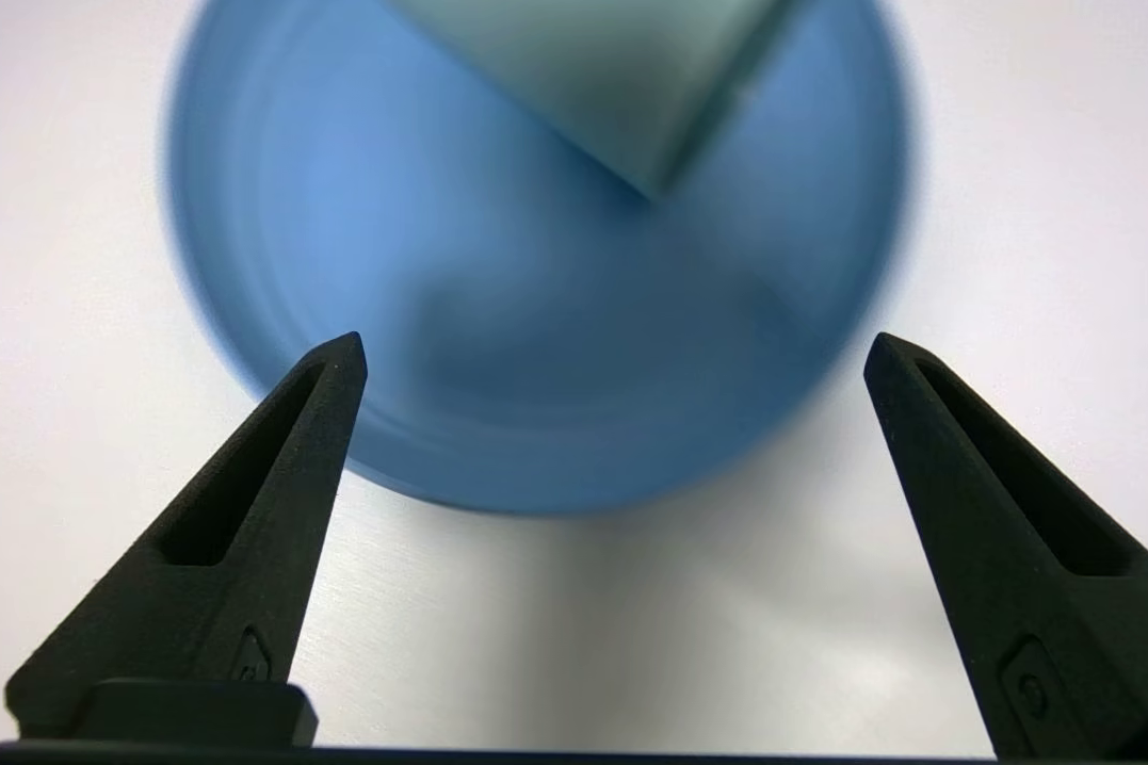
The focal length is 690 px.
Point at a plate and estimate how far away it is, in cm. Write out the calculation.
Location: (607, 329)
Opposite edges: (181, 255), (889, 255)
Size in pixels = 889 - 181 = 708 px
Real size ~ 18.9 cm
Distance = focal length * real size / size in pixels = 690 * 18.9 / 708 = 18.4 cm
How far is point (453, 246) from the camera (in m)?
0.204
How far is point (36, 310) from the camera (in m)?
0.208
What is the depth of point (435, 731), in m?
0.189
